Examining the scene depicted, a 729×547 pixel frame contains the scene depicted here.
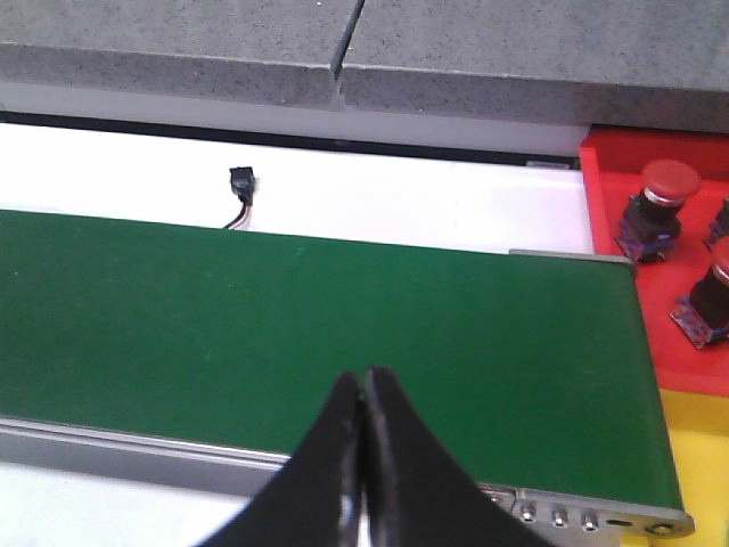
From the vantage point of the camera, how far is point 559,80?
1.463 feet

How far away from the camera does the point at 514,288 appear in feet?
1.137

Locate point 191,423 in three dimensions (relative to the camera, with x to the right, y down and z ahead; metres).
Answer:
(-0.089, 0.086, 0.296)

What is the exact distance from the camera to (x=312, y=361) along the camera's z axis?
1.046 ft

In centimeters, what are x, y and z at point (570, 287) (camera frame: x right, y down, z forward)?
(12.8, 1.7, 34.5)

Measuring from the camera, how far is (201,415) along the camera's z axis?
29.9cm

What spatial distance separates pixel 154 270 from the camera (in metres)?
0.366

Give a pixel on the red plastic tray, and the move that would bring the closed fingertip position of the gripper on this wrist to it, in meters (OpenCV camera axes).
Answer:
(609, 184), offset (0.218, -0.100, 0.384)

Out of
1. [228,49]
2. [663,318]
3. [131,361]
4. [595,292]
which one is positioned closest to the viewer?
[131,361]

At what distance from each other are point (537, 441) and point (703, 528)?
0.123 meters

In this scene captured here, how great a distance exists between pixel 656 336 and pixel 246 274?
28.6 cm

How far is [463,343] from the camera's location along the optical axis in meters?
0.323

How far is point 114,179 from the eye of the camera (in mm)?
535

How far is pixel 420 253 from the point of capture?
1.204 ft

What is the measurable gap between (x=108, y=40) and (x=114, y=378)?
33.8cm

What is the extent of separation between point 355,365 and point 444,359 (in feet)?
0.165

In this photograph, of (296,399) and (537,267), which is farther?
(537,267)

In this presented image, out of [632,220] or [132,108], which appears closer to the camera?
[632,220]
